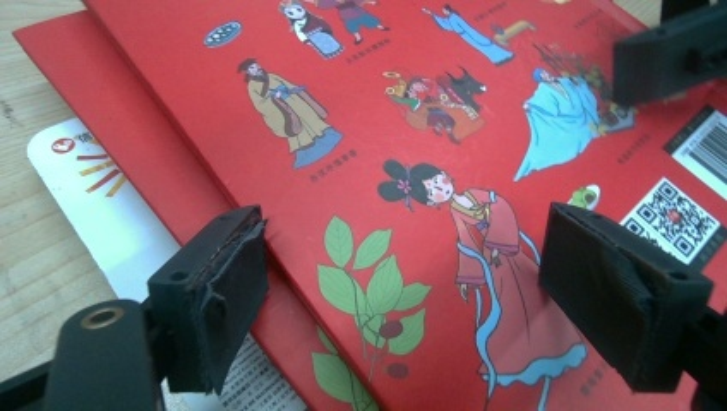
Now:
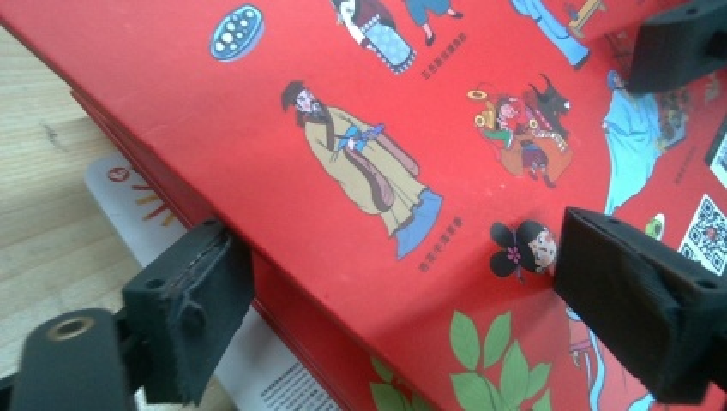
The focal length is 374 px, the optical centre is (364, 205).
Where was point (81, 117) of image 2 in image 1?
[39, 89]
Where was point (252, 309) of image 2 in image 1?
hidden
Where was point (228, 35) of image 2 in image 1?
moved
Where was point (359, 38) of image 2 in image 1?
moved
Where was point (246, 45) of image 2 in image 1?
moved
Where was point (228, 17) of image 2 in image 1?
moved
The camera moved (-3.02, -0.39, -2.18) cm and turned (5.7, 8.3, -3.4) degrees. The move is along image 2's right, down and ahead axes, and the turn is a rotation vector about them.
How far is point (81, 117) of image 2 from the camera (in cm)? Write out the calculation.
In image 1: (39, 89)
Lens distortion: small
Corrected for the turn = (39, 89) rotated by (-5.7, -8.3, 3.4) degrees = (-50, 92)
Parallax in x = -50 - 81 = -131 px
Pixels from centre = -50 - 364 = -414 px
Depth = (focal length * move right - pixels from centre * move ahead) / parallax = (374 * (-3.02) - (-414) * (-2.18)) / (-131) = (-1129.48 - 902.52) / (-131) = -2032 / (-131) = 15.5 cm
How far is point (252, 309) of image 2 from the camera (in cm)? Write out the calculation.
In image 1: hidden, so can't triangulate
Depth ~ 12.1 cm
